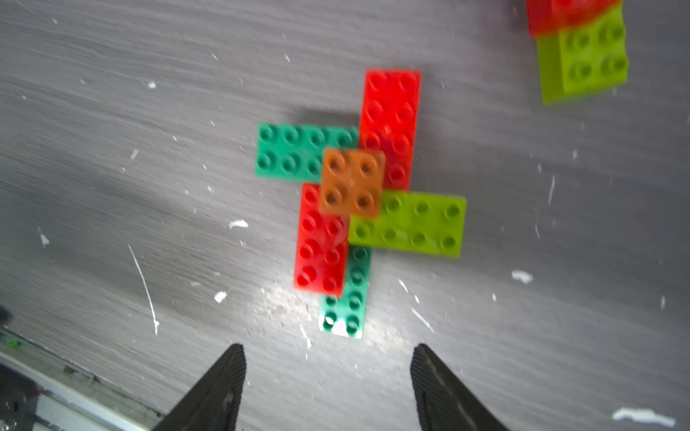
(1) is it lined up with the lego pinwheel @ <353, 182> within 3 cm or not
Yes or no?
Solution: No.
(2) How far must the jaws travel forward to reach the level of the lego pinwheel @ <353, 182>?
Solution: 56 mm.
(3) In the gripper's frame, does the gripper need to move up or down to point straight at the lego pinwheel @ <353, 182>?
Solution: Up.
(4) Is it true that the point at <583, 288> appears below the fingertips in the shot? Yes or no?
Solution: No.
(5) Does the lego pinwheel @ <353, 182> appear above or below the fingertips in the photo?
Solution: Above.
